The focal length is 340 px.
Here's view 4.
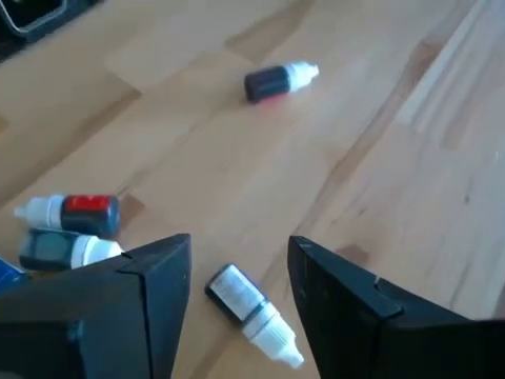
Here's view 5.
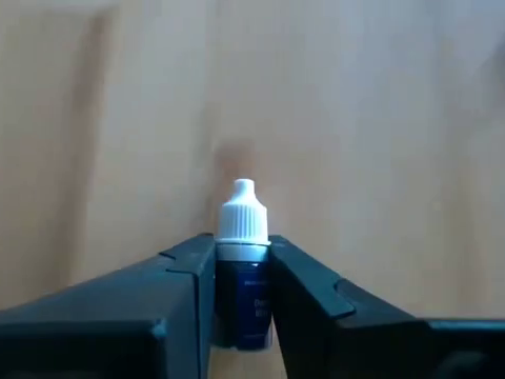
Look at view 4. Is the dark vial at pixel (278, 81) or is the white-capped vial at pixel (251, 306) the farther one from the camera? The dark vial.
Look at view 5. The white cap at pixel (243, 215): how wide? 1.3 cm.
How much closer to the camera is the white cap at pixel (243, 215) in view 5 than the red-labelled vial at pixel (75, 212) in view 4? 6.3 cm.
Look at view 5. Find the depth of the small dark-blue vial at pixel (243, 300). 8.9 cm.
